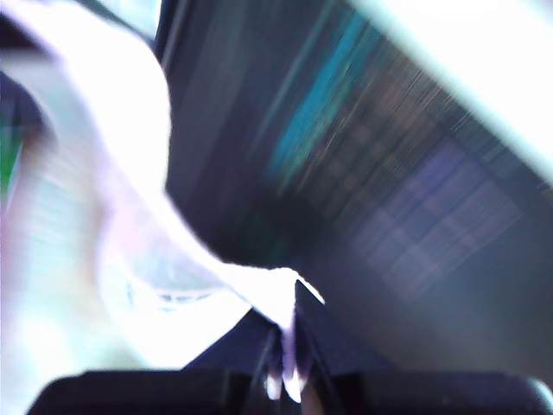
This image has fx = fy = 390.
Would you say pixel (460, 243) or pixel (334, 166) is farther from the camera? Pixel (334, 166).
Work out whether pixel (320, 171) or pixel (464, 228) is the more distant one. Pixel (320, 171).
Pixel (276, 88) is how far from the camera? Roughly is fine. 11 in.
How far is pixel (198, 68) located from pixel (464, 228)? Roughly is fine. 10 in.
